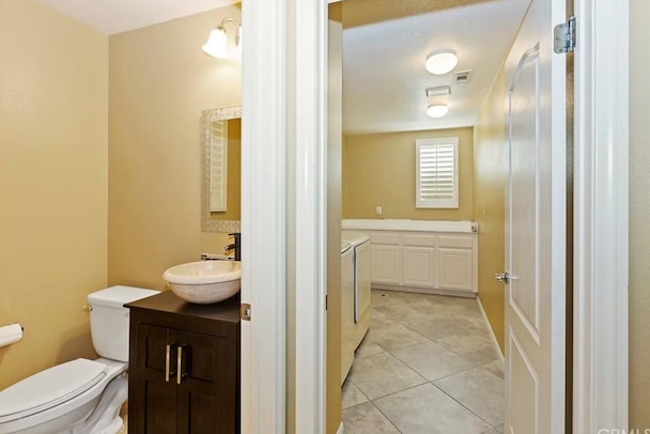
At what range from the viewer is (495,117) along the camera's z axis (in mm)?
2530

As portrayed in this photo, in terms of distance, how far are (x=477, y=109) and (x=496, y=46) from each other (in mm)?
1556

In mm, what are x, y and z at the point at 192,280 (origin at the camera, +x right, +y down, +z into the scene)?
(-508, 244, 1170)

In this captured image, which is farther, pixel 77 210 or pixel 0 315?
pixel 77 210

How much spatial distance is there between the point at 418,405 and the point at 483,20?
239 cm

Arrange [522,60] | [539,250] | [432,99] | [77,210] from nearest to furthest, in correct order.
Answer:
[539,250] < [522,60] < [77,210] < [432,99]

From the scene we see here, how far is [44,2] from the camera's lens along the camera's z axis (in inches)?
68.5

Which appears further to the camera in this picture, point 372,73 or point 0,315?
point 372,73

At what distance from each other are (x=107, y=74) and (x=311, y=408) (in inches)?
93.1

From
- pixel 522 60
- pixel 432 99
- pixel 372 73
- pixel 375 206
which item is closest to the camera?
pixel 522 60

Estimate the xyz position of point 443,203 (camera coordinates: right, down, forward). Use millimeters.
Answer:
(1758, -200, 4566)

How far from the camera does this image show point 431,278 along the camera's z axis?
4.26m

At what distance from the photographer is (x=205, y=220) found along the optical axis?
1.80m

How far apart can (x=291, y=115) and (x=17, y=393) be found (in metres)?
1.74

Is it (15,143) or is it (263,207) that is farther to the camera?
(15,143)

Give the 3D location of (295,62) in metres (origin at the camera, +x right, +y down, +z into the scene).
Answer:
(-0.10, -0.52, 1.03)

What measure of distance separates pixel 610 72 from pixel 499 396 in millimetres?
2076

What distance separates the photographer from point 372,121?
4.09 m

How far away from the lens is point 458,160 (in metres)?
4.47

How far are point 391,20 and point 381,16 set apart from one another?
84 mm

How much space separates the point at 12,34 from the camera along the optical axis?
1632 millimetres

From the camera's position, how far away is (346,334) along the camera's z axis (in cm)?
211

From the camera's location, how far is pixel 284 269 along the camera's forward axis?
3.39ft
